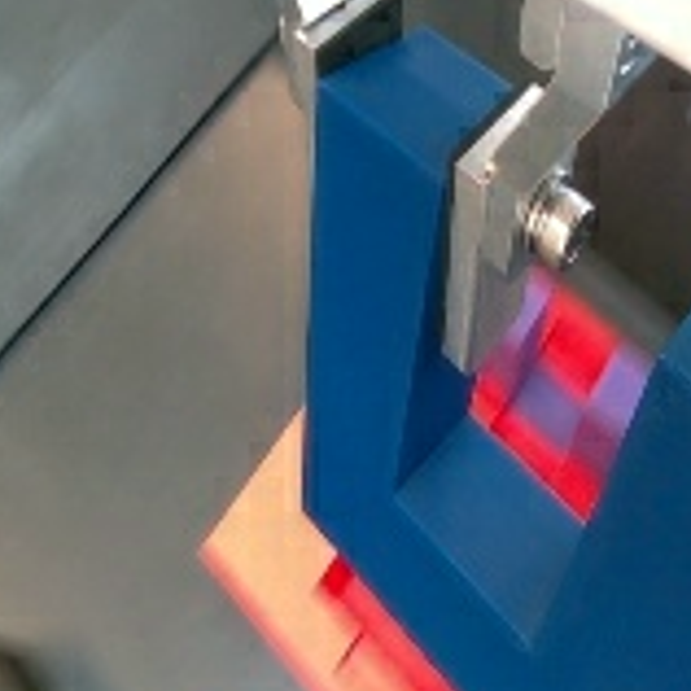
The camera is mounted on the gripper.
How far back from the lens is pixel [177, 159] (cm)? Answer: approximately 56.7 centimeters
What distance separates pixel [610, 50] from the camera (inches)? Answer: approximately 3.8 inches
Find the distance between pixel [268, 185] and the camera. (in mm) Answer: approximately 546 millimeters
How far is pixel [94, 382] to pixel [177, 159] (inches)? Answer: approximately 6.1 inches
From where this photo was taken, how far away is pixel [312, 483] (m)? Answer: approximately 0.176 meters
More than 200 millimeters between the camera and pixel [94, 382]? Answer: yes
